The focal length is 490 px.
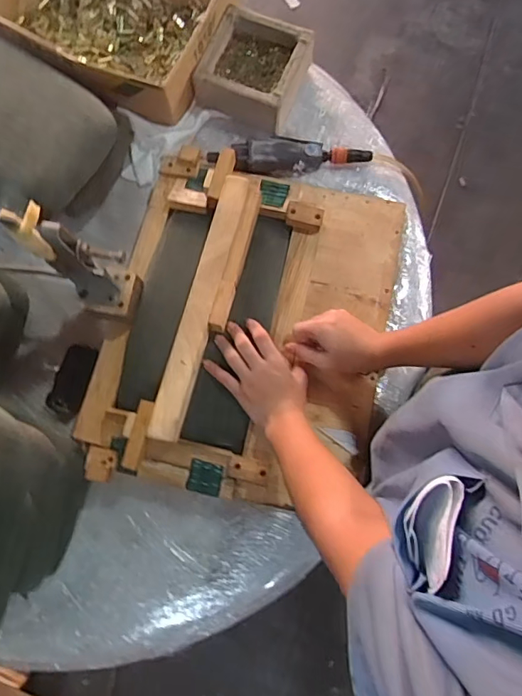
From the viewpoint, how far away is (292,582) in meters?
0.741

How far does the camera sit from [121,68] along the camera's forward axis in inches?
35.93

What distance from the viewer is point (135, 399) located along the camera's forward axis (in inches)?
27.94

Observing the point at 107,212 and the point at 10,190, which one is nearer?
the point at 10,190

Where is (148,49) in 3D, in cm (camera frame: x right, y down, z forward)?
(-21.4, -56.7, 92.3)

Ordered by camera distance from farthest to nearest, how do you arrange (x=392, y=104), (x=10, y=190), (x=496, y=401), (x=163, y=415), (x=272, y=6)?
(x=272, y=6) > (x=392, y=104) > (x=10, y=190) > (x=163, y=415) > (x=496, y=401)

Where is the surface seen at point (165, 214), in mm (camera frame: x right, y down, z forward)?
(-154, -215, 784)

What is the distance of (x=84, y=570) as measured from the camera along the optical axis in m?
0.722

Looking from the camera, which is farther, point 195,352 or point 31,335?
point 31,335

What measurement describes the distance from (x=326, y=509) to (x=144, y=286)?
0.430m

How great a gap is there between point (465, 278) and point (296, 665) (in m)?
1.381

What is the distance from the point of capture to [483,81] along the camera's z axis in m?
1.843

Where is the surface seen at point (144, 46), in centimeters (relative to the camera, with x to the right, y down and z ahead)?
(-22.3, -57.3, 92.4)

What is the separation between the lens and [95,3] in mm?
927

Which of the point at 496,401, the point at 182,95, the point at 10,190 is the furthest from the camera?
the point at 182,95

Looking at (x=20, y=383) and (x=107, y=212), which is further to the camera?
(x=107, y=212)

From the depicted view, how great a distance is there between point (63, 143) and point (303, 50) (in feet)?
1.442

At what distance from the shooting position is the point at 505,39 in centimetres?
188.4

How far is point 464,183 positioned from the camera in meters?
1.730

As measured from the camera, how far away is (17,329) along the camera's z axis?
0.760 m

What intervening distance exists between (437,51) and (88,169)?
1.691 metres

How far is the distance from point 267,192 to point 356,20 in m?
1.507

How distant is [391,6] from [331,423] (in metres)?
1.874
